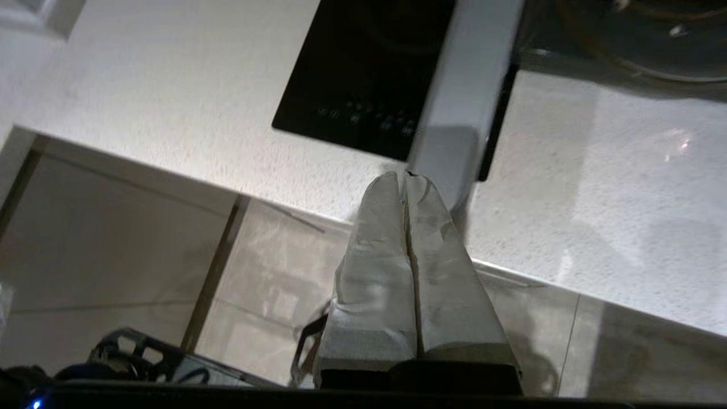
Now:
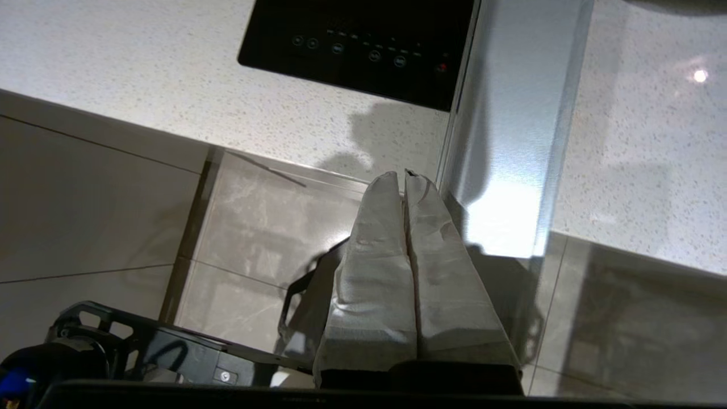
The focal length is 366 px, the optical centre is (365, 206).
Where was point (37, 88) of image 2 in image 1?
[108, 144]
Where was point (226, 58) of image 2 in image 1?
[262, 124]
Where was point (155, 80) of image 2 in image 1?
[203, 140]
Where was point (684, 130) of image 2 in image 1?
[656, 195]
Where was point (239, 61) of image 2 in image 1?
[273, 126]
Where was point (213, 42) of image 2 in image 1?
[253, 111]
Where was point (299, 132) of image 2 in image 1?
[319, 187]
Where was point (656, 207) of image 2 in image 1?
[634, 263]
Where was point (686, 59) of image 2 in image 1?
[656, 135]
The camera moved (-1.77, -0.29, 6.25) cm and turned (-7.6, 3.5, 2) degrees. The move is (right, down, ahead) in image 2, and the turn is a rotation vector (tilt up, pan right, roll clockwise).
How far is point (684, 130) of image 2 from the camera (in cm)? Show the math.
Same point in image 1: (656, 195)
Lens distortion: small
Without the rotation = (656, 195) rotated by (7.6, -3.5, -2) degrees = (624, 138)
Parallax in x = 624 - 684 = -60 px
Pixels from centre = 624 - 365 = 259 px
Depth = (focal length · move right - pixels from centre · move ahead) / parallax = (366 · (-1.77) - 259 · 6.25) / (-60) = (-647.82 - 1618.75) / (-60) = -2266.57 / (-60) = 37.8 cm
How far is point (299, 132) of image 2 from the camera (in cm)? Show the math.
Same point in image 1: (319, 187)
Lens distortion: small
Without the rotation = (319, 187) rotated by (7.6, -3.5, -2) degrees = (294, 139)
Parallax in y = 139 - 132 = 7 px, too small to triangulate
Depth by eye ≈ 43.7 cm
